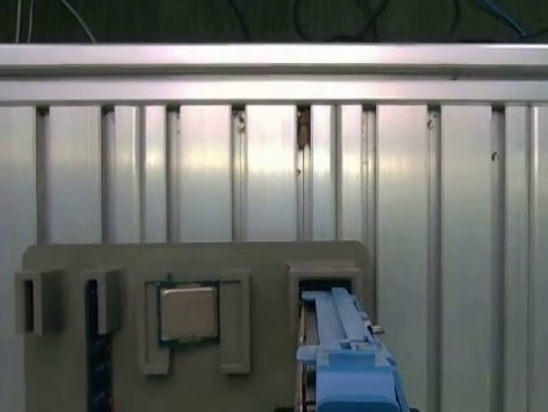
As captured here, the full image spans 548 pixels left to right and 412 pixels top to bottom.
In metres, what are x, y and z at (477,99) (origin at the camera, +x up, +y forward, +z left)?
(0.066, 0.316, -0.126)

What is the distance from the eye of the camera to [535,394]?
308mm

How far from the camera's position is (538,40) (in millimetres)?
1152

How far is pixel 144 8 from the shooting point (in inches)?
47.30

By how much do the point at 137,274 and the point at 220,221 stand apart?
59 millimetres

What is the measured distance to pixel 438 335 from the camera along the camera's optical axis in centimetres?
31.5

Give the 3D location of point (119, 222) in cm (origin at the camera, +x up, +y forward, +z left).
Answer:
(-1.0, 32.6, 9.4)

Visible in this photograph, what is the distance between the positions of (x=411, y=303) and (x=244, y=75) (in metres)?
0.174

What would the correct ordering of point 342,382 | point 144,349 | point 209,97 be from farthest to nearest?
point 209,97, point 144,349, point 342,382

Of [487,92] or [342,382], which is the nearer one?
[342,382]

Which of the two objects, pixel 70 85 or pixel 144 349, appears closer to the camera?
pixel 144 349

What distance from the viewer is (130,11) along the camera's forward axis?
1.203m

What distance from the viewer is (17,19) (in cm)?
121.9

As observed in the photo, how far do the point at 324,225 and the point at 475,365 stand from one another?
0.128m

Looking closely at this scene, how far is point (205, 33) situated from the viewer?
1193mm

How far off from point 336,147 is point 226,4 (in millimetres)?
972

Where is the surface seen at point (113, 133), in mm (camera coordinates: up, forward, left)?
(45, 333, 99)

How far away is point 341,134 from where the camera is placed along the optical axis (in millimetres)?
320

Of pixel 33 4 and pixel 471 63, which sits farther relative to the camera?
pixel 33 4

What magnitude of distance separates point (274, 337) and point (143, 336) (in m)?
0.076

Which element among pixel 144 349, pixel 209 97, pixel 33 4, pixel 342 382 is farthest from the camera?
pixel 33 4

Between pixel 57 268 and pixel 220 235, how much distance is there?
0.099m

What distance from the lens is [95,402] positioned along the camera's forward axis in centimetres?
29.4
